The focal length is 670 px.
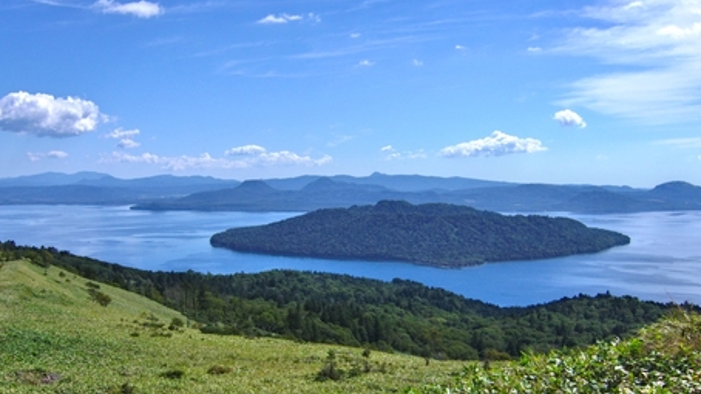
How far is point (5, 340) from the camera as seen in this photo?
25.3m

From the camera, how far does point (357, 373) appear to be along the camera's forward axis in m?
24.0

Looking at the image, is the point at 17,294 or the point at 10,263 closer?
the point at 17,294

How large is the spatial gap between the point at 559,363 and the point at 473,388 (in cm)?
134

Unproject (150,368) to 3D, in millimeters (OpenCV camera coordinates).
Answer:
(-7227, 6227, 23562)

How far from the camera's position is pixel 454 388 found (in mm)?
8595

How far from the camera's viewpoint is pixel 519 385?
26.1ft

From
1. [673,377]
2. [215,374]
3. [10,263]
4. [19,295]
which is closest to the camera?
[673,377]

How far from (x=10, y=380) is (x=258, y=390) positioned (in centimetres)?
770

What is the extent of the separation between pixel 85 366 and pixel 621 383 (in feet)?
68.5

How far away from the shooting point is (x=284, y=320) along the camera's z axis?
2819 inches

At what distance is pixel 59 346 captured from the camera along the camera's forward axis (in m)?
25.9

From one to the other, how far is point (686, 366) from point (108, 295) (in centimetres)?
4529

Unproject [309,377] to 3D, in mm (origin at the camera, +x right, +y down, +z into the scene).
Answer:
(-1453, 6421, 23159)

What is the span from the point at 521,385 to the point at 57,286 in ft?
143

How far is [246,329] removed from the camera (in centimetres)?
5064

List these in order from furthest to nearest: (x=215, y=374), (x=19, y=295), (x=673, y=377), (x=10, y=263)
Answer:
(x=10, y=263) > (x=19, y=295) > (x=215, y=374) > (x=673, y=377)

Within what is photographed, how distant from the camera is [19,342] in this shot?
25387mm

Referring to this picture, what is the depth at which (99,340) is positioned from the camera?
27745 millimetres

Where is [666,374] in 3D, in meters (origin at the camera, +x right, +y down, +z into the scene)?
(3.55, 2.01, 7.48)

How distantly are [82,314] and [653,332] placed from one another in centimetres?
3266

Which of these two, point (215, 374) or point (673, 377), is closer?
point (673, 377)
